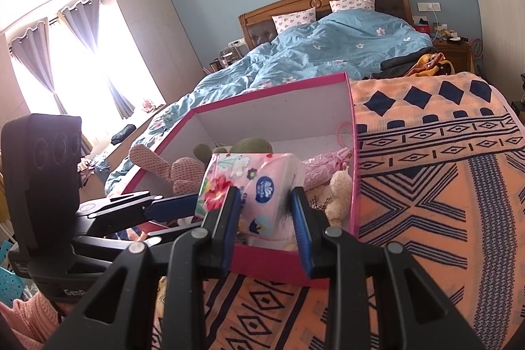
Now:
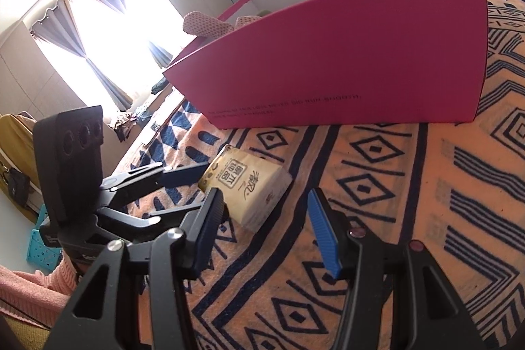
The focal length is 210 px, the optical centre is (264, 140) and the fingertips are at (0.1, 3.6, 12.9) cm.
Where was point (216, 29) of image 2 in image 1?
[156, 166]
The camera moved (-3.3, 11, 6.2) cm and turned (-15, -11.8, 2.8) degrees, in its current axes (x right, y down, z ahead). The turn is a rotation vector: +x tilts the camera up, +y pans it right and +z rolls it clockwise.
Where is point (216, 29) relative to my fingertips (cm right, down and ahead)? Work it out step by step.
Match in image 1: (156, 166)
Lens distortion: too large to triangulate
Estimated depth ≈ 23.6 cm
Right of the camera ≈ -6.1 cm
Down from the camera ≈ -14.2 cm
From the fingertips = (right, down, depth) − fingertips = (-6.1, -14.2, 23.6) − (0.1, 3.6, 12.9) = (-6.2, -17.8, 10.7) cm
Between the fingers? no
